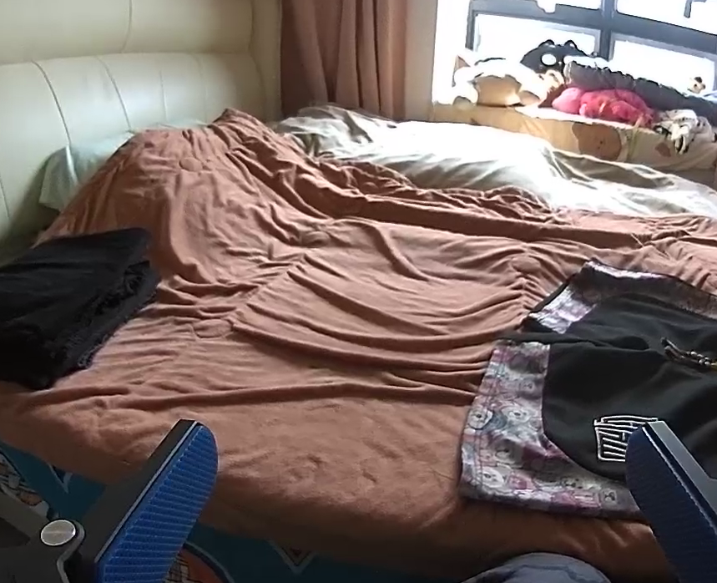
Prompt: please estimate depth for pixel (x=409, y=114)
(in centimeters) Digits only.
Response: 184.5

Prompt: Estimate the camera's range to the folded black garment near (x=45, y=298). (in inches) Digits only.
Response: 20.8

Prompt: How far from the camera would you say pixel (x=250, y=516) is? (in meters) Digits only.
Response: 0.411

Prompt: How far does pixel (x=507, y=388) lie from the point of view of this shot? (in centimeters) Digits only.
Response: 52.9

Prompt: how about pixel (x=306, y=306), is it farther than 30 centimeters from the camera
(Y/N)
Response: Y

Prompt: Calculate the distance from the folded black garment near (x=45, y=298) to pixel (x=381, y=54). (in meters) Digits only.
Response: 1.537

